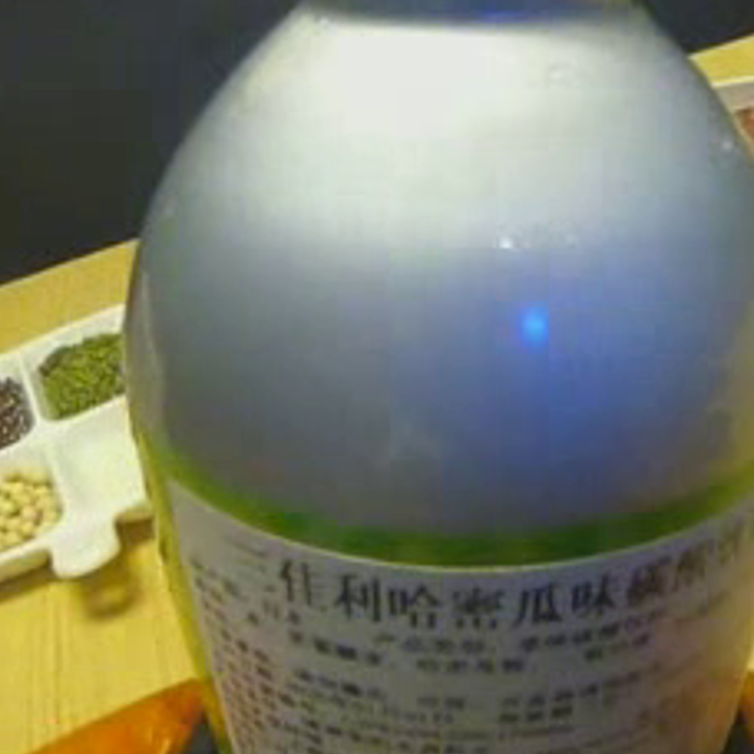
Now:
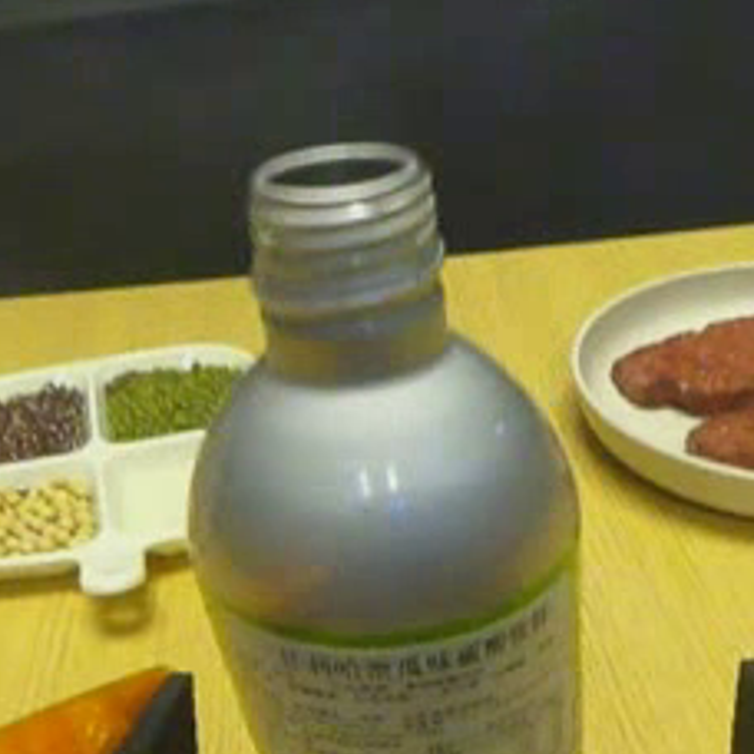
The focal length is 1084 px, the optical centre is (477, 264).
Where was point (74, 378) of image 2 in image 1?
[5, 369]
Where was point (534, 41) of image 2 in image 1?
out of view
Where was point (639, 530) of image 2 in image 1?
hidden
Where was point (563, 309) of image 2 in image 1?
hidden
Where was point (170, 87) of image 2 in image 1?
[33, 60]
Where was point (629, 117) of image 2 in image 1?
out of view
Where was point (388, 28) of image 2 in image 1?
out of view
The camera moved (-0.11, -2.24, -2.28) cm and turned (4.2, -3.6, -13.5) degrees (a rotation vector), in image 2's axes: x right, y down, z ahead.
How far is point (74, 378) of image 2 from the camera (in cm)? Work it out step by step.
In image 1: (5, 369)
Lens distortion: too large to triangulate
Depth ≈ 47.8 cm
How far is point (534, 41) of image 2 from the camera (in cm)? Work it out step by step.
In image 1: out of view, so can't triangulate
Depth ≈ 66.8 cm
